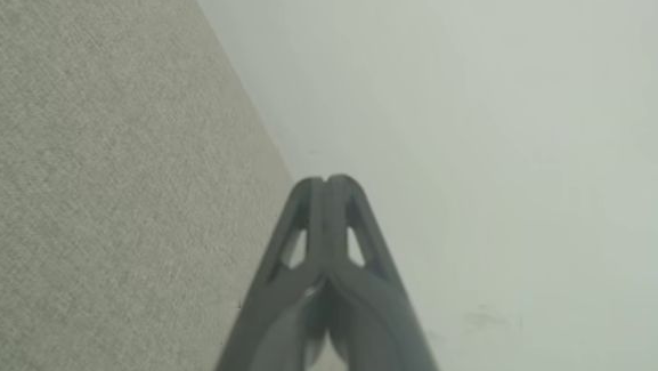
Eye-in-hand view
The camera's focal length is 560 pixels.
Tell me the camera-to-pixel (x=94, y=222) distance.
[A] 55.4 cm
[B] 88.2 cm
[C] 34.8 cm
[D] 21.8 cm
D
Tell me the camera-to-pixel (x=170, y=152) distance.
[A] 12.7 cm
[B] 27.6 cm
B
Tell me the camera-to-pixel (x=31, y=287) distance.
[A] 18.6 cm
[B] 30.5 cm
A
